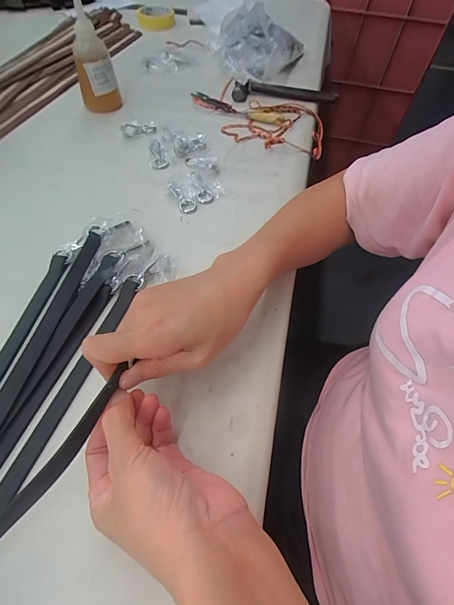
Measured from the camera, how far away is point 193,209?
43.8 centimetres

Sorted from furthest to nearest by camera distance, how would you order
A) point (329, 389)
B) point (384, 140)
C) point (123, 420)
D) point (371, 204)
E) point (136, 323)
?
point (384, 140)
point (329, 389)
point (371, 204)
point (136, 323)
point (123, 420)

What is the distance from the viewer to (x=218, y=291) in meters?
0.252

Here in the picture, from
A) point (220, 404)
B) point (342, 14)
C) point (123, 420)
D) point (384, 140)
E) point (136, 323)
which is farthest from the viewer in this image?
point (384, 140)

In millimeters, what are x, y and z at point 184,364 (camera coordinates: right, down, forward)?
(-32, 47, 248)

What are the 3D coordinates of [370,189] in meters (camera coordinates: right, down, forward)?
(0.141, -0.112, 0.324)

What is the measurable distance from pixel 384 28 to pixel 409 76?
192 millimetres

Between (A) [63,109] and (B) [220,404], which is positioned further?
(A) [63,109]

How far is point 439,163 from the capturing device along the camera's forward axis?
0.864 feet

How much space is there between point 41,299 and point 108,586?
25.7 centimetres

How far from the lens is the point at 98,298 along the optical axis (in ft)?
1.128

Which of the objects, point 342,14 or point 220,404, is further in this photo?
point 342,14

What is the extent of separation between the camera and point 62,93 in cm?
63.2

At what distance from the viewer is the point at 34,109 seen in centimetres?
58.1

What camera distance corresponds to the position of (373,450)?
267mm

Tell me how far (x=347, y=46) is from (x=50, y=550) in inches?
62.09

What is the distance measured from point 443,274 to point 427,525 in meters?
0.159

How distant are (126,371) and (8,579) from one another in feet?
0.497

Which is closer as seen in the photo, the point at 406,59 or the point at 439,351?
the point at 439,351

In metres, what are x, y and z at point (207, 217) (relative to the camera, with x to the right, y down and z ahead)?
(-0.025, -0.112, 0.432)

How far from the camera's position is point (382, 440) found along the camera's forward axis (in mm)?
257

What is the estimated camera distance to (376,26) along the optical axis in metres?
1.173

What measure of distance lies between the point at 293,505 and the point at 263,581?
216 millimetres
